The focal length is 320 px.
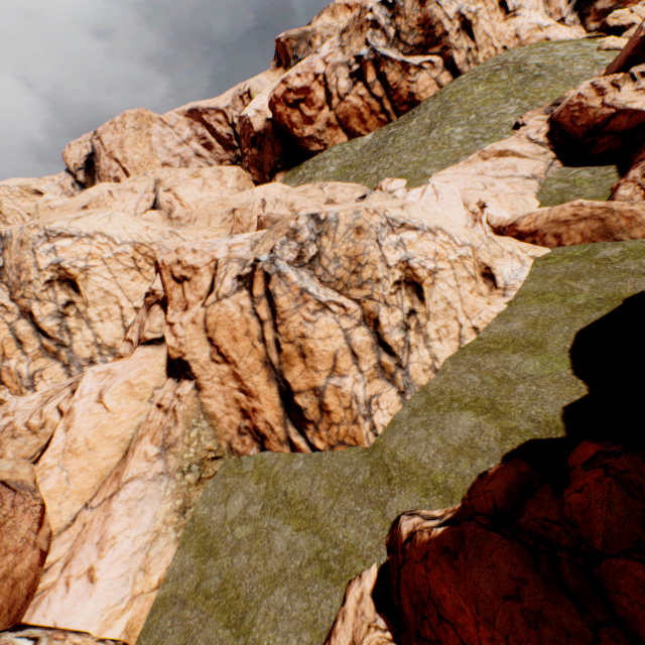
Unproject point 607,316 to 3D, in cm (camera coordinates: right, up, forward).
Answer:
(983, 19, 1113)

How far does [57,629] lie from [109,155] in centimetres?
8967

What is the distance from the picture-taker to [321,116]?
46719 millimetres

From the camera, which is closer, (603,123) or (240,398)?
(240,398)

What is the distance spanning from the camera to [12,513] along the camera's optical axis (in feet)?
38.3

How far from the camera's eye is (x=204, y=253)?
15750mm

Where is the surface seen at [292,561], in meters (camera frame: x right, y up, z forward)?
(-0.89, -7.16, 9.64)

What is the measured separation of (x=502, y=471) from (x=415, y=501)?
251 cm

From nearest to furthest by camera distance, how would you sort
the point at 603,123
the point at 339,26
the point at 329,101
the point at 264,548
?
1. the point at 264,548
2. the point at 603,123
3. the point at 329,101
4. the point at 339,26

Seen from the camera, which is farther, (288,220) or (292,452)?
(288,220)

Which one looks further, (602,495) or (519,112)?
(519,112)

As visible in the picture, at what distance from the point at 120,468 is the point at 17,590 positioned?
14.4ft

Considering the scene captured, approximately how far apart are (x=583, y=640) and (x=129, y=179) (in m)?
56.4

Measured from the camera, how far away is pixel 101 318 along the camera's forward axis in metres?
25.4

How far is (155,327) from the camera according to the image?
18.0 meters

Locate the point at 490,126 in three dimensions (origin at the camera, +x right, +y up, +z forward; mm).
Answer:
(15341, 17921, 29484)

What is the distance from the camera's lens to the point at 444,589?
6.54 metres

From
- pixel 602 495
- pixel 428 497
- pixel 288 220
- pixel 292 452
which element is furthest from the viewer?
pixel 288 220

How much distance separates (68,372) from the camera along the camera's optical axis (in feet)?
80.4

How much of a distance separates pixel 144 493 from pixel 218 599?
17.0 ft

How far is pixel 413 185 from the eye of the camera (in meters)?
26.8

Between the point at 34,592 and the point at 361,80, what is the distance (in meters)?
55.0

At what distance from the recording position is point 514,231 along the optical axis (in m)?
17.2
